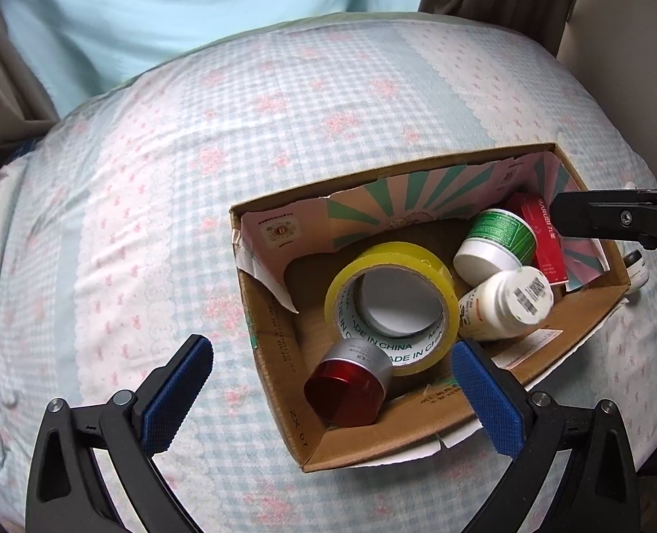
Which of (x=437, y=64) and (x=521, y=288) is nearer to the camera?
(x=521, y=288)

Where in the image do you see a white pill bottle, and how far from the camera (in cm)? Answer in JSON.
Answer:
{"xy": [506, 305], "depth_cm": 15.7}

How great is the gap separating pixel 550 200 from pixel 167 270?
0.428 m

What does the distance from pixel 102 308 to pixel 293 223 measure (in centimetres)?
26.9

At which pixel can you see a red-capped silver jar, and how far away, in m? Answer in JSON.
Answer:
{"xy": [349, 388], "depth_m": 0.170}

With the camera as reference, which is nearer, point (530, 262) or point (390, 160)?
point (530, 262)

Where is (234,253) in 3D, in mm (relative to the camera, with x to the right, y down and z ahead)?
(-58, -8, 169)

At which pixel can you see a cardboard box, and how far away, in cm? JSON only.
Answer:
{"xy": [283, 371], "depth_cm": 16.9}

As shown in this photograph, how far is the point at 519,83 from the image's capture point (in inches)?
14.32

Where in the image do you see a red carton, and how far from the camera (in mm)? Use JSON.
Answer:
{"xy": [542, 238], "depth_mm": 227}

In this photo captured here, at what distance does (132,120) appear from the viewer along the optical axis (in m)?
0.374

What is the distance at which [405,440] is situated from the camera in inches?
5.11

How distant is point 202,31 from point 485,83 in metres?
0.774

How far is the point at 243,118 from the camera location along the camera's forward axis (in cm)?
34.4

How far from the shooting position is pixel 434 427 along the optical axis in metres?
0.133

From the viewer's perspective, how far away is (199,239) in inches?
11.23

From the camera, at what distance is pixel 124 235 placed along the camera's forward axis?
0.965ft

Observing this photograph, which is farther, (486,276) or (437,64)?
(437,64)

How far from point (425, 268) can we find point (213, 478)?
270mm

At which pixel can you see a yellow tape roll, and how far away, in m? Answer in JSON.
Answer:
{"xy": [390, 303], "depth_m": 0.205}

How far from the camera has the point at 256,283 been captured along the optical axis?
0.182 metres

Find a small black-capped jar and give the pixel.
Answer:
(636,268)

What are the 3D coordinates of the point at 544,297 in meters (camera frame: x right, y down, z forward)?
(0.145, 0.022, 0.149)
